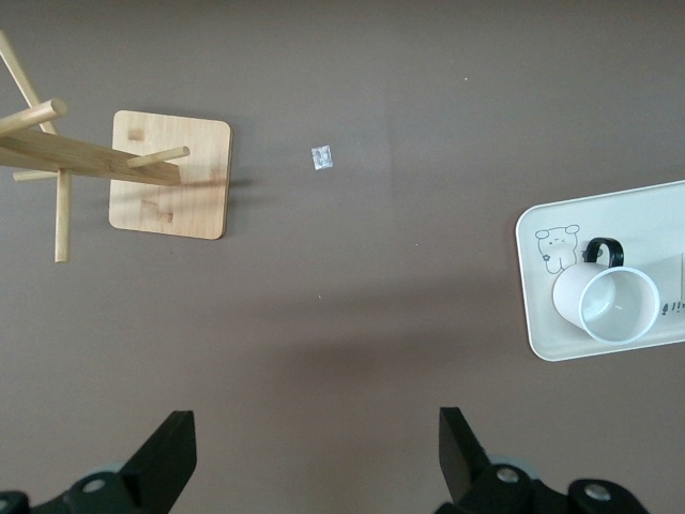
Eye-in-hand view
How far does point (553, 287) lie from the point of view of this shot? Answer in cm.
57.2 centimeters
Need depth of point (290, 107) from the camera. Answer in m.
0.558 meters
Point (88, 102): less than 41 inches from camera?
Yes
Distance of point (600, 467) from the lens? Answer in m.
0.601 meters
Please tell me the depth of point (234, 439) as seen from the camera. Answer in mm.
616 millimeters
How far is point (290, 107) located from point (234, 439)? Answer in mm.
485 millimeters
